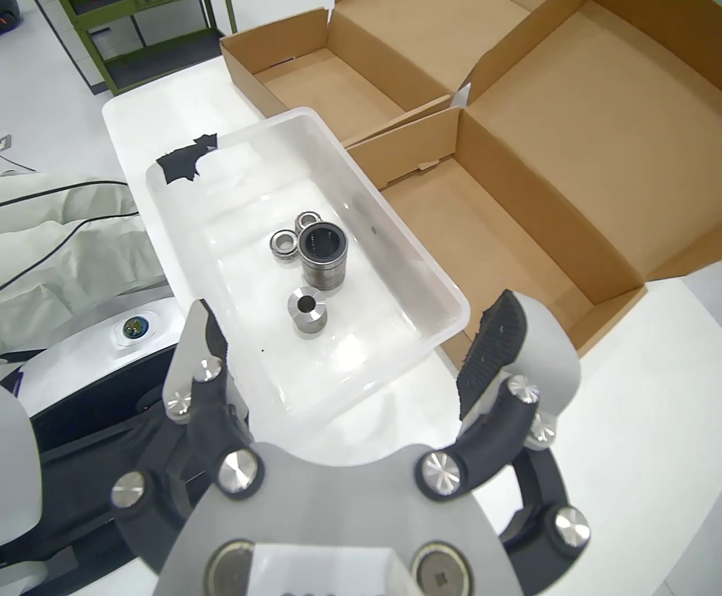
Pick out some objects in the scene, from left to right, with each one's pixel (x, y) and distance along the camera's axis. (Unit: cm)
- green metal cart: [121, 73]; 116.4 cm
- small metal ball bearing: [284, 244]; 34.5 cm
- small metal ball bearing: [305, 219]; 35.1 cm
- metal cylinder: [306, 306]; 27.6 cm
- metal cylinder: [323, 246]; 29.2 cm
- open brown cardboard box: [374, 67]; 44.3 cm
- translucent white plastic bin: [395, 304]; 31.8 cm
- open brown cardboard box: [581, 169]; 28.5 cm

